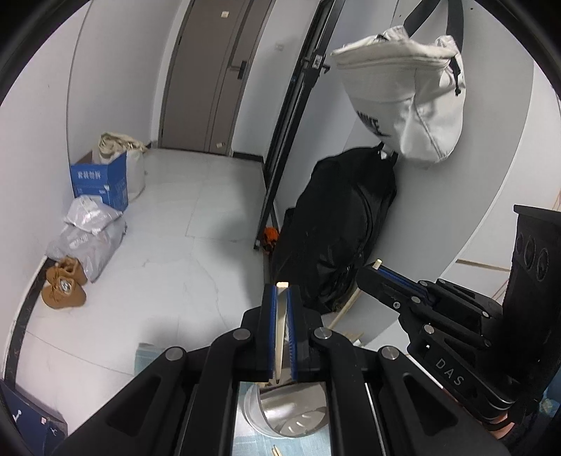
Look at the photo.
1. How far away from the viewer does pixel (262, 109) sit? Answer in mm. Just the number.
1963
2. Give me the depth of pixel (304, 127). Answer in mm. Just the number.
1092
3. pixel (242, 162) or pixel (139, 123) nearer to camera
pixel (139, 123)
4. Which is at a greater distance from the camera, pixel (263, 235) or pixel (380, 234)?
pixel (263, 235)
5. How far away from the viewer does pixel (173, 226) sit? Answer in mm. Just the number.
1143
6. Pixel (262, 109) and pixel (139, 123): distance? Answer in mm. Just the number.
1255
